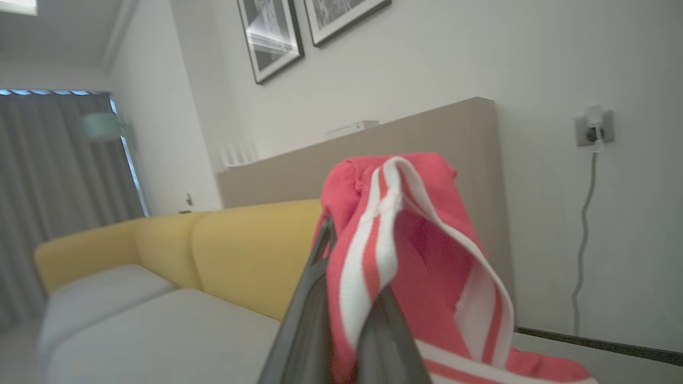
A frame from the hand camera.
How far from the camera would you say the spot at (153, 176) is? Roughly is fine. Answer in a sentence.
The distance from the camera to the spot at (153, 176) comes out to 2.4 metres.
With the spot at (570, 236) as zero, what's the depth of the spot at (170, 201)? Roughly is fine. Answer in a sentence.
Depth-wise, the spot at (170, 201) exceeds the spot at (570, 236) by 1.4 metres.
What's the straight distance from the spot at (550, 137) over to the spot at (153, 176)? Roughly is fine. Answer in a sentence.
The Euclidean distance from the spot at (550, 137) to the spot at (153, 176) measures 2.9 metres.
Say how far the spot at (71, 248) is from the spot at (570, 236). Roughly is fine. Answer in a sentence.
The segment joining the spot at (71, 248) and the spot at (570, 236) has a length of 3.0 metres.
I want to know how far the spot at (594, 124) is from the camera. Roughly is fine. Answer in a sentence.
The range from the camera to the spot at (594, 124) is 0.7 metres.
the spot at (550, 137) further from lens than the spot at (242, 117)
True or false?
False.
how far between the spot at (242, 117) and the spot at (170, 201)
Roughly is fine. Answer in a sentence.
A straight line from the spot at (242, 117) to the spot at (170, 201) would be 1.1 metres long.
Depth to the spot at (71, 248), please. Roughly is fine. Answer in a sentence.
Relative to the camera, the spot at (71, 248) sits at a depth of 1.9 metres.
